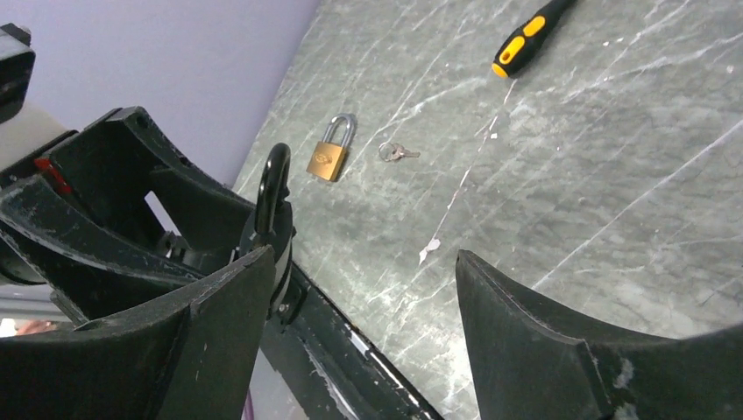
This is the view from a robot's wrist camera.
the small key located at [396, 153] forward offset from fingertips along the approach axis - 27.4 cm
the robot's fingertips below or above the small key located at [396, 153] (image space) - below
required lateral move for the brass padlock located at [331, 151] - left
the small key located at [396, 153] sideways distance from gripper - right 2.7 cm
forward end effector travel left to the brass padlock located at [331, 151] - 33.0 cm
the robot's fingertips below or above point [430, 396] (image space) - above
